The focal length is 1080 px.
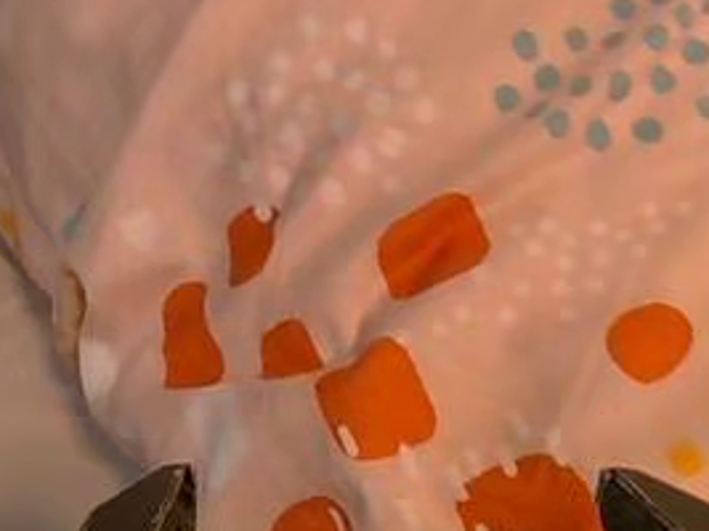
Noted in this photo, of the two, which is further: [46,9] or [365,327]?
[46,9]

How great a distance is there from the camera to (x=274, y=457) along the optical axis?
0.265 meters

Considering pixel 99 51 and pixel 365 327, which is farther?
pixel 99 51

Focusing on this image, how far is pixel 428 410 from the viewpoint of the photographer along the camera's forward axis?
0.819 feet

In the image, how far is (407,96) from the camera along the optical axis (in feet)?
0.930

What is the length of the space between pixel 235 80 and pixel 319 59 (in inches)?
0.97

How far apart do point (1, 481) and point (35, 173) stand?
0.385ft

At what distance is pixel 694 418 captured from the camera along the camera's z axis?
0.234 meters

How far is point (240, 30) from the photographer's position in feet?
0.996

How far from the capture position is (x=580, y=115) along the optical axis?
27.0 cm

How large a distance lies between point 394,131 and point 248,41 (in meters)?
0.052

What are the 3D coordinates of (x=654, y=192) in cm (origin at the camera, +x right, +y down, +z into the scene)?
(7.0, -1.7, 25.8)

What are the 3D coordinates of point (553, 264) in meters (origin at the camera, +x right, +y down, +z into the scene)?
(0.046, 0.000, 0.256)

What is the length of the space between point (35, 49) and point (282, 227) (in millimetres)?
123

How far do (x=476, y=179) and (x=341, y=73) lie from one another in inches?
1.96

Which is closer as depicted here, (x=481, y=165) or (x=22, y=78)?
(x=481, y=165)

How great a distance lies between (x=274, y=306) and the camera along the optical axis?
28.0 cm

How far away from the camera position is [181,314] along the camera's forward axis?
0.300 m

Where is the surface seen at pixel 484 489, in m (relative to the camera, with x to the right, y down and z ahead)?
(0.029, 0.051, 0.241)

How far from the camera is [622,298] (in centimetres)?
24.9

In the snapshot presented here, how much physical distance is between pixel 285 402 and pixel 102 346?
0.254ft
